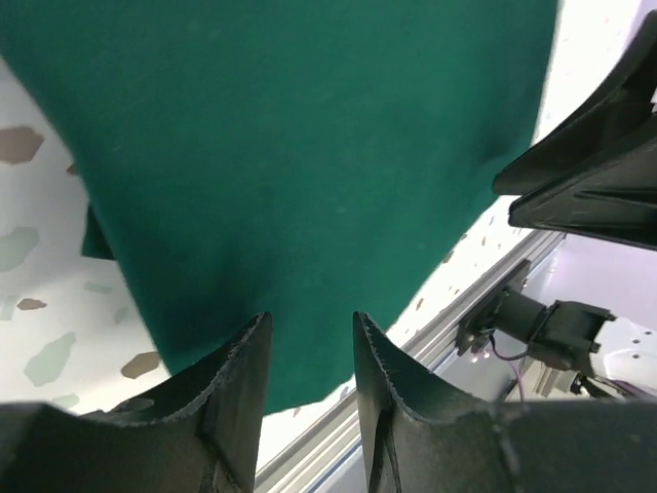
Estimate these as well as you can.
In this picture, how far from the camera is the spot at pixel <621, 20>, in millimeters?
510 mm
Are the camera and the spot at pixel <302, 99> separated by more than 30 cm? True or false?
false
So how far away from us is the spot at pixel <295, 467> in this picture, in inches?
14.1 in
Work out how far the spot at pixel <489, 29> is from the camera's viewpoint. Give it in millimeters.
221 mm
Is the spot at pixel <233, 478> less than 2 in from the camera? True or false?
false
